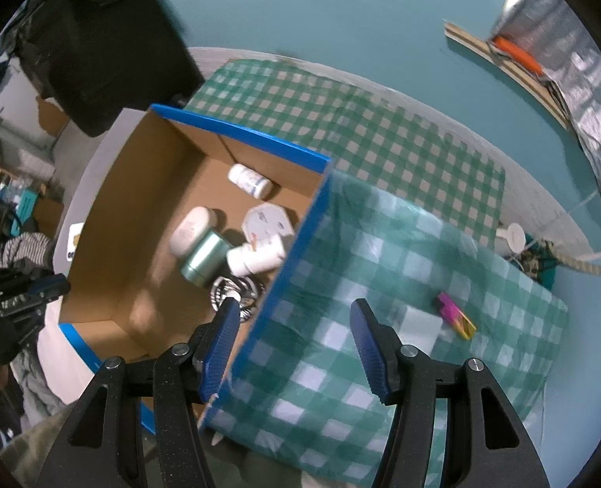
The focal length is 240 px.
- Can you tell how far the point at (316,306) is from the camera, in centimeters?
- 27.1 cm
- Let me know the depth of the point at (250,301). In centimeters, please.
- 24.9 cm
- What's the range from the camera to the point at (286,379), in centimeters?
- 25.9 cm
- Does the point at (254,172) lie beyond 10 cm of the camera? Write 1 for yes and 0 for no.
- 1
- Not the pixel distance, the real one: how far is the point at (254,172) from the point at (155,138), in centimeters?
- 14.0 cm
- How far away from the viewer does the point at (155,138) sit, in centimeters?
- 24.2 cm
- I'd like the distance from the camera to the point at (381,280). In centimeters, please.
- 27.0 cm
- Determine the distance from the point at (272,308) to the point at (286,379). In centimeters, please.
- 9.5 cm
